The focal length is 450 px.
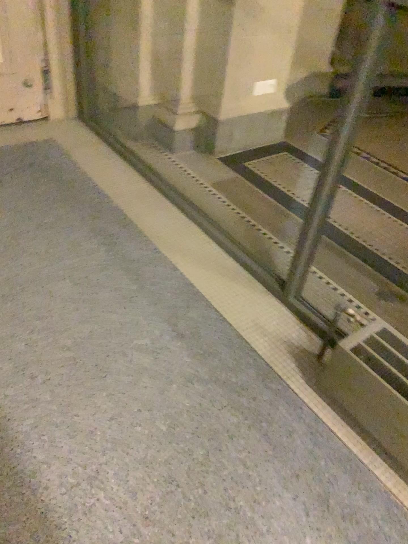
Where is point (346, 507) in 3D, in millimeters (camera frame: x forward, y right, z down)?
(1271, 404, 682)

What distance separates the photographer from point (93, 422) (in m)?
1.39

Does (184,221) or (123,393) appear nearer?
(123,393)

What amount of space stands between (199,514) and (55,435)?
0.48 metres

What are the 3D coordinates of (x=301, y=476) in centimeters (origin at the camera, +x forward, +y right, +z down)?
(133, 29, 62)

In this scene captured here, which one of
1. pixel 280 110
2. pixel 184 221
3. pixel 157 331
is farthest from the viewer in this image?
pixel 280 110

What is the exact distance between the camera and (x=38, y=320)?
168 centimetres

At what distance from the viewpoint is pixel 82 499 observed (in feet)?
4.00

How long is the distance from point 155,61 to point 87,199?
1.01 meters

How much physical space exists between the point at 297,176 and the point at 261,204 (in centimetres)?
46

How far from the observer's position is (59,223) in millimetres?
2166

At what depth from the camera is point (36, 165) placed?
2572 mm

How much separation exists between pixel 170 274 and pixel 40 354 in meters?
0.64

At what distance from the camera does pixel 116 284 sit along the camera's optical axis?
1877 millimetres

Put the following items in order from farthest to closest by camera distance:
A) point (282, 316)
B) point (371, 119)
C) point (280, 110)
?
point (371, 119) > point (280, 110) > point (282, 316)

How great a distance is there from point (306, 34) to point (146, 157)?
1770mm

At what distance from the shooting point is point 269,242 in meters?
2.26

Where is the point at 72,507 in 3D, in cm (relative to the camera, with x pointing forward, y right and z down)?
(120, -35, 64)

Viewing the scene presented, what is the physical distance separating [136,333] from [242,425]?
0.52 m

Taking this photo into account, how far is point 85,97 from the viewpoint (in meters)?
3.10

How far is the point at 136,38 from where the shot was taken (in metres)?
2.66

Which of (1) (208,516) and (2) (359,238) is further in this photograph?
(2) (359,238)

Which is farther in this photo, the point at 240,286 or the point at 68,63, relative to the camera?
the point at 68,63
